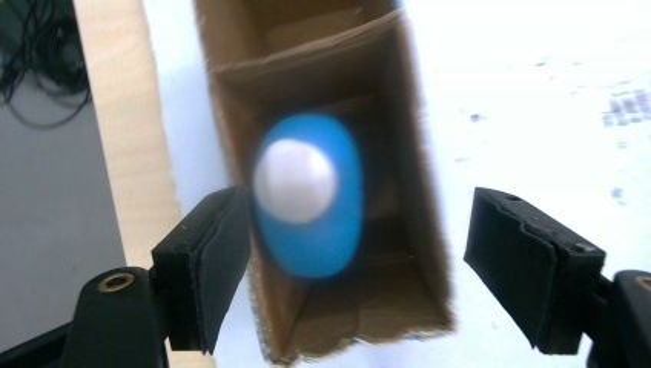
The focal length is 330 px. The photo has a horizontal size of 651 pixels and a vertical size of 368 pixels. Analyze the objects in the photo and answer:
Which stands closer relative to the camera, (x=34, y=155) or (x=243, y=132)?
(x=243, y=132)

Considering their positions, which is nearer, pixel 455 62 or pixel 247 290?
pixel 455 62

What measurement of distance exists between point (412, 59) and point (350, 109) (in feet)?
0.502

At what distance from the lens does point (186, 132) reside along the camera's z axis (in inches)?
13.20

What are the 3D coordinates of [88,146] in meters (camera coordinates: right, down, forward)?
(-0.708, -0.112, 0.990)

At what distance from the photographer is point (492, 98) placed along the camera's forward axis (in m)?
0.309

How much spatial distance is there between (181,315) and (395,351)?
30.0 cm

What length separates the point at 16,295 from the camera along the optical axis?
101.5 cm

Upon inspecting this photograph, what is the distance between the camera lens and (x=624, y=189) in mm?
299

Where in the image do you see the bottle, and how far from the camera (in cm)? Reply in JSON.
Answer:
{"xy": [310, 223], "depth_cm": 14.9}

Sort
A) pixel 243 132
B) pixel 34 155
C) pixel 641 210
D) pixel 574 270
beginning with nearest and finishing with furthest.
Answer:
pixel 574 270 < pixel 243 132 < pixel 641 210 < pixel 34 155

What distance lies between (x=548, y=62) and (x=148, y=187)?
0.412m

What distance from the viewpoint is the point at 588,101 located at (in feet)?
0.990

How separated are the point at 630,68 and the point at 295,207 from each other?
34.6 centimetres

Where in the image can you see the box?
(415,230)

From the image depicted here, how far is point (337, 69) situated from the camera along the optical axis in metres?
0.203

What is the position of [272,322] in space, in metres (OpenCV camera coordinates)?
(-0.027, 0.073, 0.172)

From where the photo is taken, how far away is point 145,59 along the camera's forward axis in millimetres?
347

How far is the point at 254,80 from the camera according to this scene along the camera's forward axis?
0.591 feet
